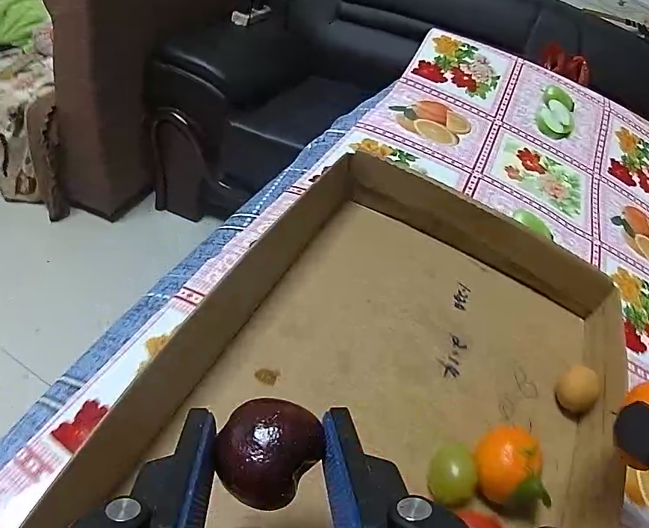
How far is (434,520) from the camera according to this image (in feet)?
0.231

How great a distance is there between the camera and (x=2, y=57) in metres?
1.531

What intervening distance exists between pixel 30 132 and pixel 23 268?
441mm

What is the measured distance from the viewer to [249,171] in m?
1.250

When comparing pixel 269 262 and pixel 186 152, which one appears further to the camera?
pixel 186 152

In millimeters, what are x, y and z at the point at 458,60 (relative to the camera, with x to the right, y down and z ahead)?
(164, -241, 495)

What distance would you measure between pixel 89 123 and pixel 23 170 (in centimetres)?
44.1

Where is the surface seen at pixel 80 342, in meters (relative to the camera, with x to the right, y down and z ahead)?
(-0.645, 0.201, 1.088)

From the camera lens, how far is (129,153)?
4.333 feet

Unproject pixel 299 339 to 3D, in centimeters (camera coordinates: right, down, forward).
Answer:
(-1.3, 3.8, 23.1)

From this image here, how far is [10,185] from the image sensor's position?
55.30 inches

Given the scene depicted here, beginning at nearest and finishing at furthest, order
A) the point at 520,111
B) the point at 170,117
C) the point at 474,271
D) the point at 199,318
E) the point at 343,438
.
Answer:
the point at 343,438 → the point at 199,318 → the point at 474,271 → the point at 520,111 → the point at 170,117

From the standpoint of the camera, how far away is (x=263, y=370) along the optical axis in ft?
0.704

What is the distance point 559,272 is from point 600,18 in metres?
1.500

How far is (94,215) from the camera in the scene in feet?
4.749

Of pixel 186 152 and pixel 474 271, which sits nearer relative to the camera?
pixel 474 271

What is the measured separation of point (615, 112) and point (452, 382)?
0.468 metres

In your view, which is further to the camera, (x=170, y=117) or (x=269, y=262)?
(x=170, y=117)

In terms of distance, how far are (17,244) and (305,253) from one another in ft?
4.748

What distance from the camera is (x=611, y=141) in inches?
18.00

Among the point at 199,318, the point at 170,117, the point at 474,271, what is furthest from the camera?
the point at 170,117

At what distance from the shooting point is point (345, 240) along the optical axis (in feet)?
0.959

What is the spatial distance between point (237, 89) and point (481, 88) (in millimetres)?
846
